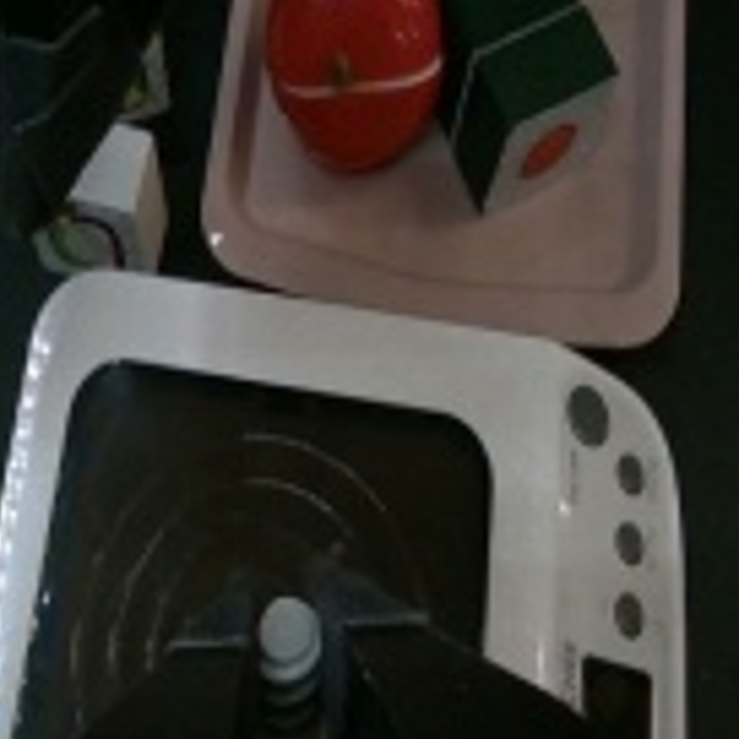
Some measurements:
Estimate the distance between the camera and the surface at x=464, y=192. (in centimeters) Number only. 26.9
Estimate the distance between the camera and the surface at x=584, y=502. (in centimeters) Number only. 22.2
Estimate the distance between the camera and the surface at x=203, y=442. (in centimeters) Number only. 21.5
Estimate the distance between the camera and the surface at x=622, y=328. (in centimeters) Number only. 25.3
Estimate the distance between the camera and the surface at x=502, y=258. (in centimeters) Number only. 26.3
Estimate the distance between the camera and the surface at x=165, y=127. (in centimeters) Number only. 26.9
